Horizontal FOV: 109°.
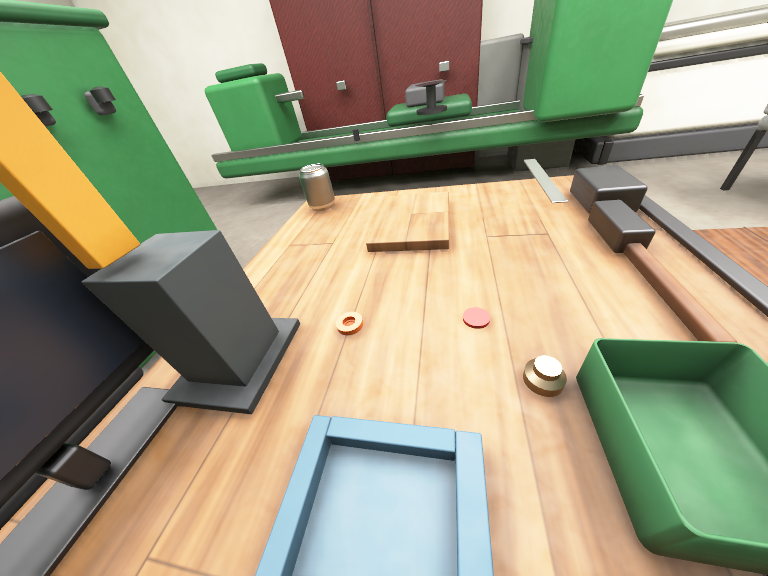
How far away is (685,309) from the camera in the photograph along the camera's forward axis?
0.36 meters

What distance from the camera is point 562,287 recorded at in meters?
0.45

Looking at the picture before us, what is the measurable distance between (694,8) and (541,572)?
460.1 centimetres

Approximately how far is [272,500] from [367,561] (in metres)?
0.11

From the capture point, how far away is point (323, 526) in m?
0.25

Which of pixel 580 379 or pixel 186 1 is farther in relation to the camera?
pixel 186 1

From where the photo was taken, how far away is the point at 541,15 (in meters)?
2.16

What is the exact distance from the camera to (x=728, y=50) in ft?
7.38

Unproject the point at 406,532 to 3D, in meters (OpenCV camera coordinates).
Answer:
(0.019, 0.211, 0.239)

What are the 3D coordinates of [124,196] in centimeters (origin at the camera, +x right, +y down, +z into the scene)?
(-143.0, -50.4, 152.7)

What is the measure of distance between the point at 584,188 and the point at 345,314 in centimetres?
59.8

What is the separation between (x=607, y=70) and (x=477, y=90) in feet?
4.04

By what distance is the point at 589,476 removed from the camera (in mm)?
259

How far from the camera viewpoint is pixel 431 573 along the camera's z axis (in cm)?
21.8

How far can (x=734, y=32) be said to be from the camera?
216.9 centimetres

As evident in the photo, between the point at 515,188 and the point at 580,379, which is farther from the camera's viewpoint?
the point at 515,188

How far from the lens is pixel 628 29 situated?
6.113 feet

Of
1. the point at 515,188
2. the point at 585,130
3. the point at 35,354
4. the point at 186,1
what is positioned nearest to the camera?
the point at 35,354

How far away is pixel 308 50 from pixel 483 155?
2.37 metres

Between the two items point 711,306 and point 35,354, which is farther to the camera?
point 711,306

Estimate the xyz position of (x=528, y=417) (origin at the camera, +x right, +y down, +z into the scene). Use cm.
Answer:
(16.0, 14.3, 30.7)

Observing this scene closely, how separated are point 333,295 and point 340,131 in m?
3.37

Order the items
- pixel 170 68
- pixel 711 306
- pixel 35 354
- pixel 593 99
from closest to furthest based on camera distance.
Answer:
pixel 35 354 < pixel 711 306 < pixel 593 99 < pixel 170 68
